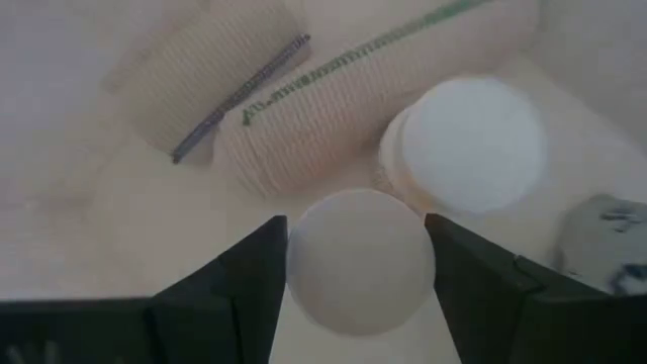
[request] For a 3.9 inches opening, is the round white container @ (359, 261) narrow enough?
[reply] Yes.
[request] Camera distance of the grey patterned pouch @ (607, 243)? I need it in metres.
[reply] ~0.157 metres.
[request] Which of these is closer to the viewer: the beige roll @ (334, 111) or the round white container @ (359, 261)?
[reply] The round white container.
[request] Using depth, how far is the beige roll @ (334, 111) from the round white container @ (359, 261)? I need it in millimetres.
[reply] ~85 millimetres.
